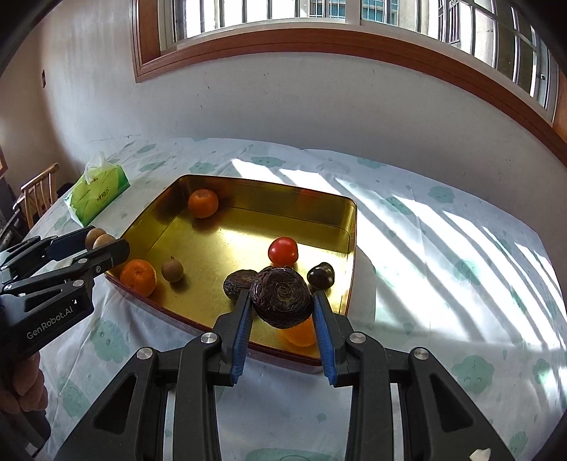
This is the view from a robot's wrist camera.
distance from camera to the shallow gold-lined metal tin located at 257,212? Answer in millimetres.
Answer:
289 mm
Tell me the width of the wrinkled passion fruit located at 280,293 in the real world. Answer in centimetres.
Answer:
3.0 cm
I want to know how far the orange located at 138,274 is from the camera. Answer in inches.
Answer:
7.2 in
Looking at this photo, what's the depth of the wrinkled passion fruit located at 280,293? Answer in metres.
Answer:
0.109 m
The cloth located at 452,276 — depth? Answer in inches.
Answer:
8.4 in
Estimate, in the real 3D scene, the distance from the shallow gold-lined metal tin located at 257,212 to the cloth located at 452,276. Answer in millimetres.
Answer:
273 mm
